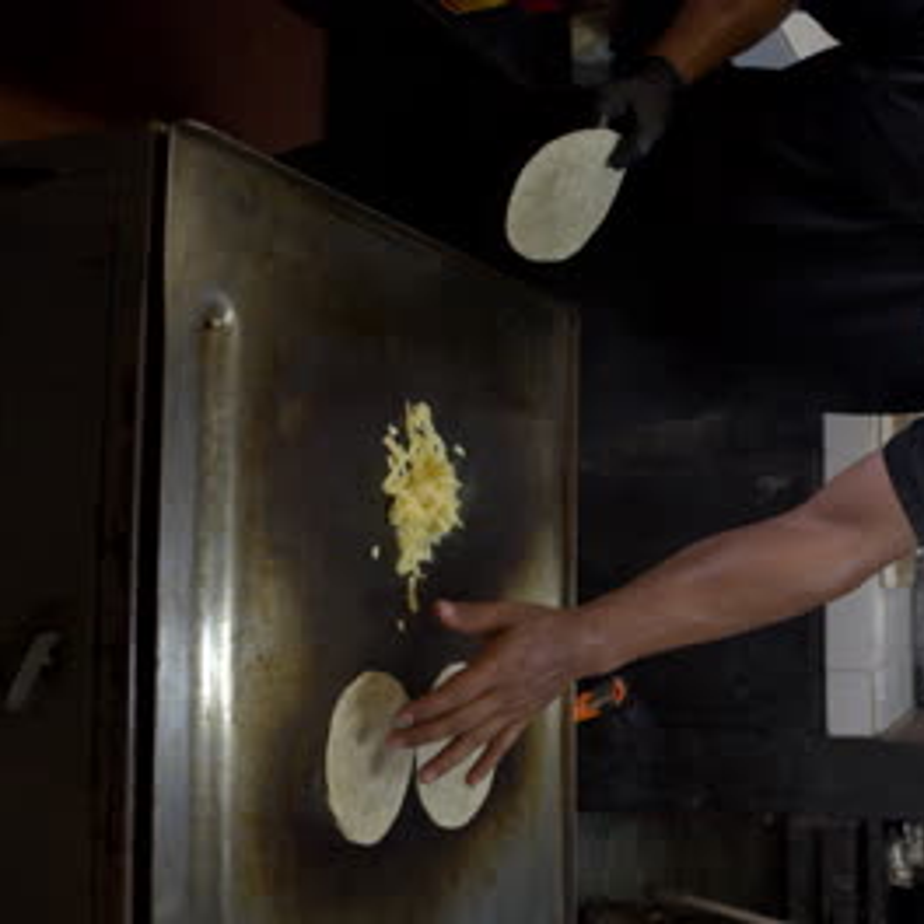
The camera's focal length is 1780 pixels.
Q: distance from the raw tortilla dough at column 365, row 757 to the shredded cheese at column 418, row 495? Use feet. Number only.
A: 0.8
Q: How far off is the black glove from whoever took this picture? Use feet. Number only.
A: 5.3
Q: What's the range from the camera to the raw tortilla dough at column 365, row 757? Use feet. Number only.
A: 4.7
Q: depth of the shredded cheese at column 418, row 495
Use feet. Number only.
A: 5.0
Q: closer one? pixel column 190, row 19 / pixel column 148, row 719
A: pixel column 148, row 719
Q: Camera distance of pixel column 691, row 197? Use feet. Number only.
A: 6.0
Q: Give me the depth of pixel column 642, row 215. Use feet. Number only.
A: 6.2
